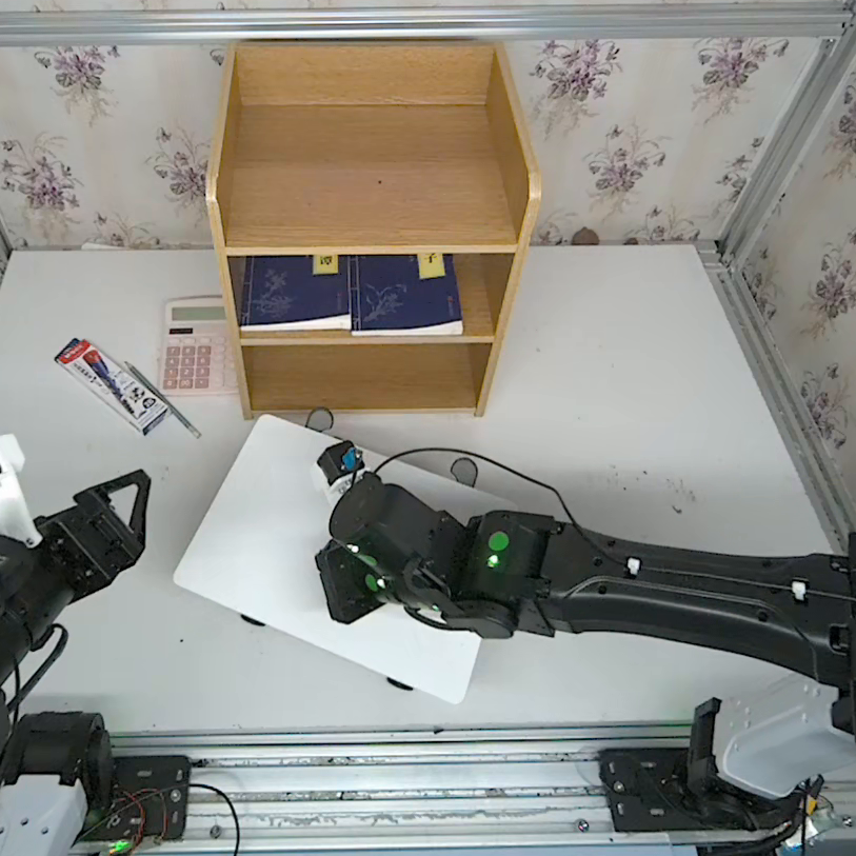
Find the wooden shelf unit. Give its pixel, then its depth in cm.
(374, 206), 82.5 cm
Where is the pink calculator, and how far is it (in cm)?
(199, 356), 107.6 cm
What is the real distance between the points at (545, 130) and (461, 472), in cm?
55.2
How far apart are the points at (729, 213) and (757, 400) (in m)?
0.339
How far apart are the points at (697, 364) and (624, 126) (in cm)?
36.1
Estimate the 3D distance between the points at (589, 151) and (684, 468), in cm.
48.1
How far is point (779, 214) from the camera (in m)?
1.172
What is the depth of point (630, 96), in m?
1.083
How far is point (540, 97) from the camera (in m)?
1.086
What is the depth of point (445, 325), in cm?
88.8
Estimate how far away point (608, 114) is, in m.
1.105
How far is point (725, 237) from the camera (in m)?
1.261
